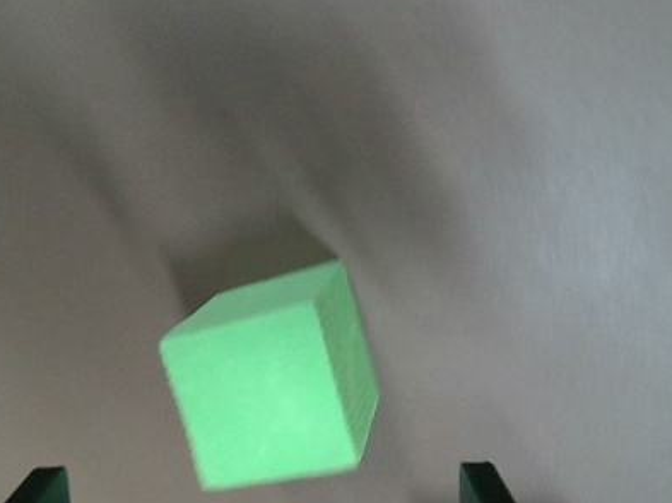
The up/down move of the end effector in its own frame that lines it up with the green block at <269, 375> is 0.2 inches up.
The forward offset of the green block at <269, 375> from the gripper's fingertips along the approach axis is 2.4 inches.
